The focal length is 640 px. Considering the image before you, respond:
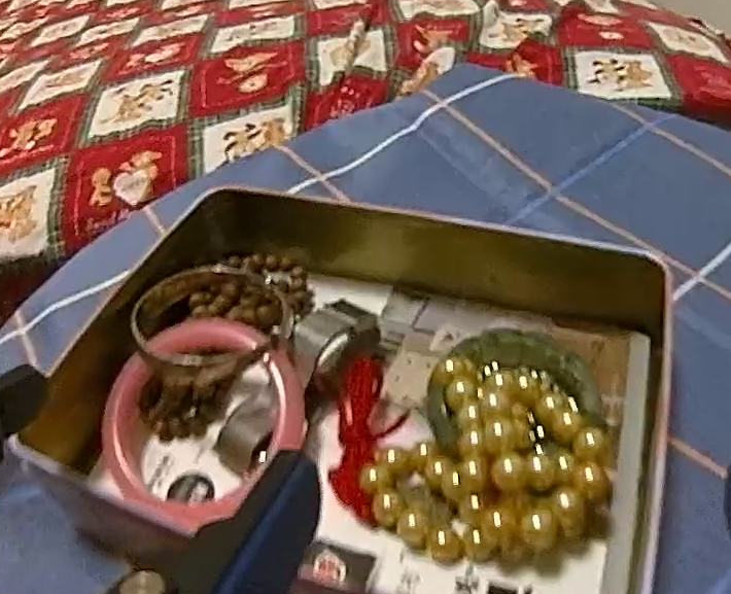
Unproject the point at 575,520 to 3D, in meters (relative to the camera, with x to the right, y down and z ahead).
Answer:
(0.059, 0.066, 0.170)

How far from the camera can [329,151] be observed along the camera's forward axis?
36.3 cm

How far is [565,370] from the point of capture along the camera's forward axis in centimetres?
22.0

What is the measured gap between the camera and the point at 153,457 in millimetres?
228

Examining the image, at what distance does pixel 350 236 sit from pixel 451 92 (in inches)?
6.12

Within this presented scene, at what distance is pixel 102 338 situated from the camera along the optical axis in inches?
8.92

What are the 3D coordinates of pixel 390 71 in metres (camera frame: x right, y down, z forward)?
(0.014, -0.168, 0.452)

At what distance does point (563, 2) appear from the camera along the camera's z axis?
58.2cm

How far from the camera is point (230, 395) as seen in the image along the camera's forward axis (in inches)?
9.75

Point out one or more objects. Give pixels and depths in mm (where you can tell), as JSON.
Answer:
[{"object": "red patterned quilt", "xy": [125, 77], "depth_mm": 496}, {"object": "red cord", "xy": [358, 417]}, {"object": "open metal tin", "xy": [433, 226], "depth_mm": 248}, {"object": "pink bangle", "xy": [204, 407]}, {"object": "green bangle", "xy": [526, 350]}]

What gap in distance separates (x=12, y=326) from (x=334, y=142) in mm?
210

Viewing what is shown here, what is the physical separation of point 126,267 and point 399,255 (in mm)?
144

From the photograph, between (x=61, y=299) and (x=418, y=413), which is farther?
(x=61, y=299)

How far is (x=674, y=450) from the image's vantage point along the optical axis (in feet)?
0.673

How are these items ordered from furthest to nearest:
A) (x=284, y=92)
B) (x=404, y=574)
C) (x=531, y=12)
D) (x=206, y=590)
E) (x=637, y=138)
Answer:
1. (x=531, y=12)
2. (x=284, y=92)
3. (x=637, y=138)
4. (x=404, y=574)
5. (x=206, y=590)

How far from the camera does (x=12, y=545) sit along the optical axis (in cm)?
19.6

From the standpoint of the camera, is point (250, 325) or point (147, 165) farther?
point (147, 165)

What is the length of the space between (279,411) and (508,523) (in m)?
0.087
